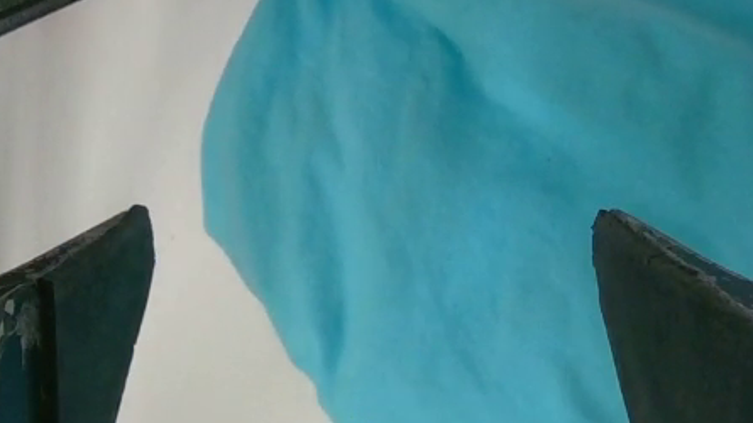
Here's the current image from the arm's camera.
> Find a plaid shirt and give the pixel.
No plaid shirt visible
> How far is the shirt seen at <554, 156> beyond where the jaws currently end, along the gripper axis? Answer in centimeters. Round it. Digits only.
7
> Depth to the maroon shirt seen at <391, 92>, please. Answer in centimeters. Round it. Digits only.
Can't see any maroon shirt
